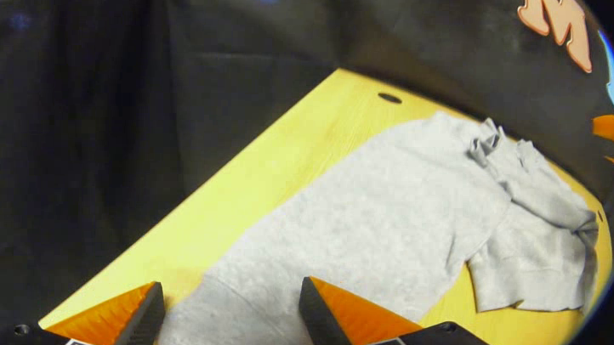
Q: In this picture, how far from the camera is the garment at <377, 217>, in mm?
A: That's 239 millimetres.
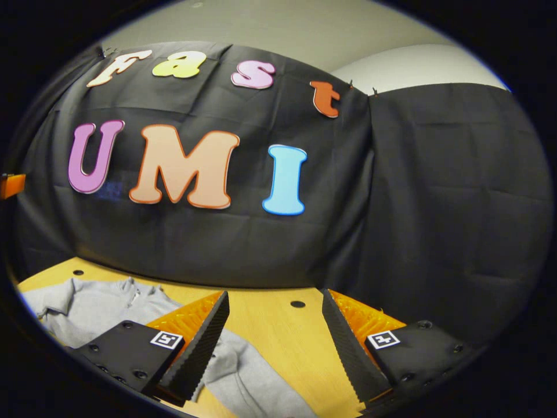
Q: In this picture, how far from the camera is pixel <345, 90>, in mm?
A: That's 936 millimetres.
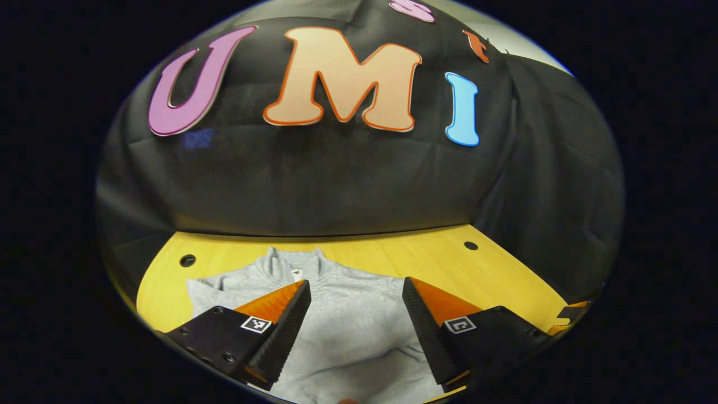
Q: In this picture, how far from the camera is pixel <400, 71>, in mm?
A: That's 297 millimetres.
